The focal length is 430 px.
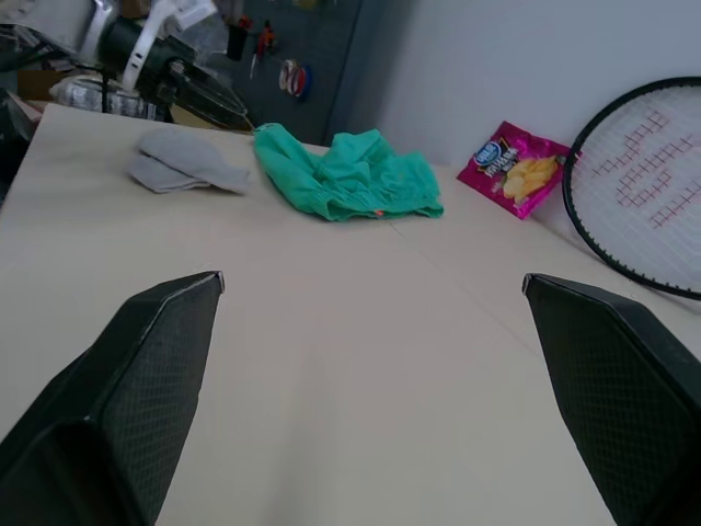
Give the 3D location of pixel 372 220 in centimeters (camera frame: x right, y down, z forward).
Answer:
(2.7, -4.6, 53.3)

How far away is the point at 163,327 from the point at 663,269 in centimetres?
70.5

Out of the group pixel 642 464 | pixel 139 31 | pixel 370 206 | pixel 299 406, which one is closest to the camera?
pixel 642 464

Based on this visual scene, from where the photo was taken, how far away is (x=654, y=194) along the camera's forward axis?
2.029 feet

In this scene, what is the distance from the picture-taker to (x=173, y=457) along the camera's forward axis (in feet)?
0.24

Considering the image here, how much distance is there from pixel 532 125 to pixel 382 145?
1.211 ft

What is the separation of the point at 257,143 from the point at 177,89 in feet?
0.88

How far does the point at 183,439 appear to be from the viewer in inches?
3.10

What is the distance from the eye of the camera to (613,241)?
0.65 meters

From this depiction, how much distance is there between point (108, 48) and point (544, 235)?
0.64m

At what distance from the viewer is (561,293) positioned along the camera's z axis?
0.287 ft

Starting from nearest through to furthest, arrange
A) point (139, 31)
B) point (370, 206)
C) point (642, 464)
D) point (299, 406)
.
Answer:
point (642, 464), point (299, 406), point (139, 31), point (370, 206)

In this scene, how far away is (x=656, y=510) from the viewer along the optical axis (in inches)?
2.37

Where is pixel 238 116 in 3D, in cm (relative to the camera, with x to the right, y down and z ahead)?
(-9.9, -12.5, 38.2)

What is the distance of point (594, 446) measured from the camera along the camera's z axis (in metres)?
0.07

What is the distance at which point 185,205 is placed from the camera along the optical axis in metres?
0.42

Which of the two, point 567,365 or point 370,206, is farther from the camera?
point 370,206

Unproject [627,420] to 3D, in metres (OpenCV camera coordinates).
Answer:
(0.043, 0.025, 0.066)

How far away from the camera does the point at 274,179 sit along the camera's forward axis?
530 millimetres

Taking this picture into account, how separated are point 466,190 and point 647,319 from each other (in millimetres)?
778

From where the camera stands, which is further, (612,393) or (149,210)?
(149,210)

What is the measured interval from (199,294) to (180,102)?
0.33 meters
